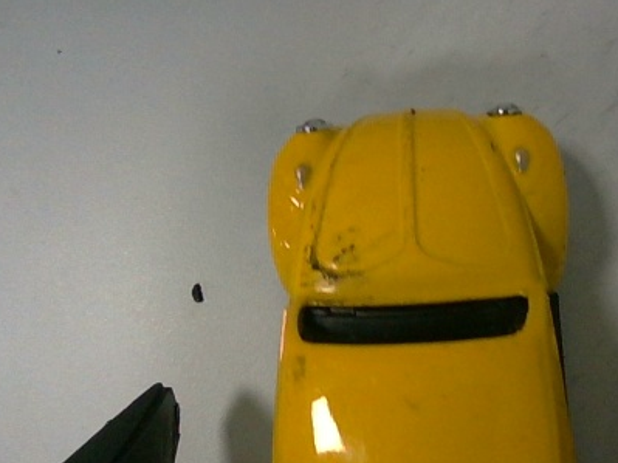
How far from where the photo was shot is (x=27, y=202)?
13.6 centimetres

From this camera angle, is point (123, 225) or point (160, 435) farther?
point (123, 225)

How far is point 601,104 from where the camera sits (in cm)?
11.7

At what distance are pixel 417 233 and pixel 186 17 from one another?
0.082 meters

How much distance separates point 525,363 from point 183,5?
0.106 m

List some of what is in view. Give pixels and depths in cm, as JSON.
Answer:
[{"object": "toy", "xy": [417, 369], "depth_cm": 7.9}]

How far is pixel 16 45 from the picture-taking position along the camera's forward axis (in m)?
0.146

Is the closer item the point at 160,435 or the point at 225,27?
the point at 160,435

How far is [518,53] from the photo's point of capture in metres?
0.122

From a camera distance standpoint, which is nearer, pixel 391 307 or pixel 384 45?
pixel 391 307

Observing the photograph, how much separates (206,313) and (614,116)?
0.088 meters

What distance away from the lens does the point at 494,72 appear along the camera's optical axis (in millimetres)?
122

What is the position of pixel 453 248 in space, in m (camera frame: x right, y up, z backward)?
(0.020, -0.002, -0.083)

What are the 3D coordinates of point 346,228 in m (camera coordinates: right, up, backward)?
(0.005, 0.000, -0.087)

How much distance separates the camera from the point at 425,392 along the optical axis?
77mm

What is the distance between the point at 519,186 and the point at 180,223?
0.223ft

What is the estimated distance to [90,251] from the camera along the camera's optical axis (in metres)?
0.130

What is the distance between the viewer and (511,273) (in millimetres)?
81
